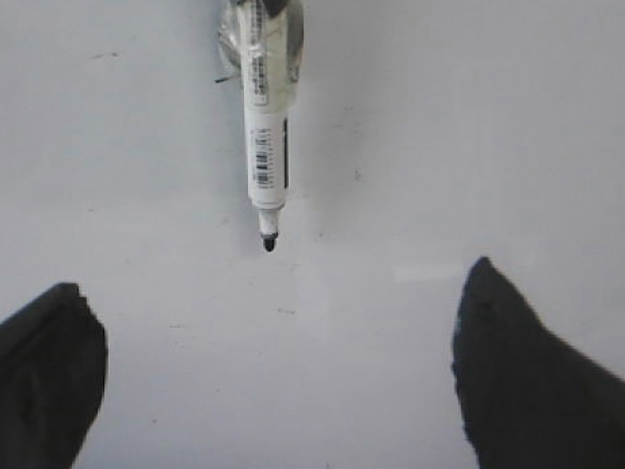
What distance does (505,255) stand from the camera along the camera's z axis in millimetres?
290

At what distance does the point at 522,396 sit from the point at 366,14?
0.168m

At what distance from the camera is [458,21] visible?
0.235 m

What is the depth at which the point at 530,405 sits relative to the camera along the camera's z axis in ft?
0.309

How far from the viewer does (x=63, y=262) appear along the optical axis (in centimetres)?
26.6

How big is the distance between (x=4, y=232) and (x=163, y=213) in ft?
0.203

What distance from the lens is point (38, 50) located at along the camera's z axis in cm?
22.2

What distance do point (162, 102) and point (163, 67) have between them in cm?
1.3

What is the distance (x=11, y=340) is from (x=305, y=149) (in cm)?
17.4

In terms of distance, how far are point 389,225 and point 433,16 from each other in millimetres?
85

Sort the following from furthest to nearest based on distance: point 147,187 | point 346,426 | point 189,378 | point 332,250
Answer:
point 346,426 → point 189,378 → point 332,250 → point 147,187

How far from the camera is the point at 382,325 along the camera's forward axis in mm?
302

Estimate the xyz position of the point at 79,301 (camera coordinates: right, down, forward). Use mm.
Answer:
(-38, 11, 108)

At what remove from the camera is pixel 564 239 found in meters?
0.289

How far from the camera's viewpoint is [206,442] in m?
0.327

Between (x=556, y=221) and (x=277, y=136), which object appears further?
(x=556, y=221)

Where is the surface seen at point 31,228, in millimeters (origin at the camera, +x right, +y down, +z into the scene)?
(-110, -2, 257)

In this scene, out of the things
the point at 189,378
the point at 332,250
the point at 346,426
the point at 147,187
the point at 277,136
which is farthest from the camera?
the point at 346,426

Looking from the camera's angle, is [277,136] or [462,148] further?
[462,148]

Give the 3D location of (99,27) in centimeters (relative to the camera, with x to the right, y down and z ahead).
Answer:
(-7.3, -7.1, 22.1)

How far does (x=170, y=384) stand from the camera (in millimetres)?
305

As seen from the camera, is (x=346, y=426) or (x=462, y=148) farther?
(x=346, y=426)

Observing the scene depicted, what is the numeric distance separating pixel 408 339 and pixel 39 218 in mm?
167
